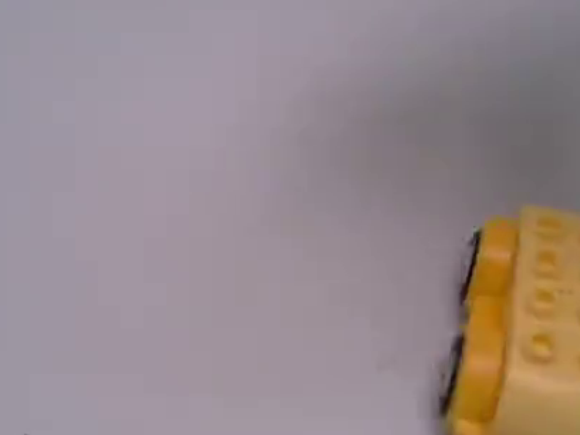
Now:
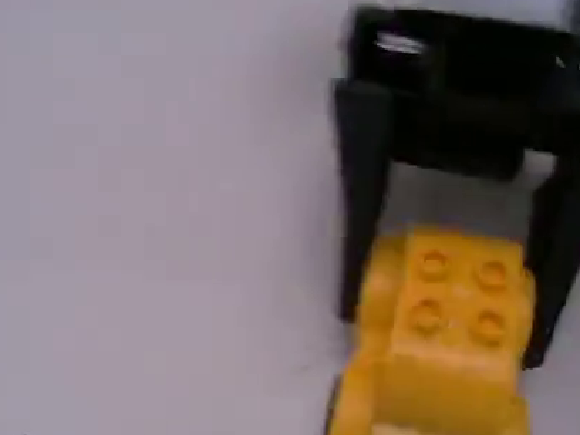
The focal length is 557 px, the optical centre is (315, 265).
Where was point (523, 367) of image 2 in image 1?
moved
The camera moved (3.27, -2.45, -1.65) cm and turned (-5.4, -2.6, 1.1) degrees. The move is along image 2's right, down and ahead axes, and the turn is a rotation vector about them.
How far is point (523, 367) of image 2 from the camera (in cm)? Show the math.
Match in image 1: it moved, so can't triangulate
Estimated depth ≈ 20.7 cm
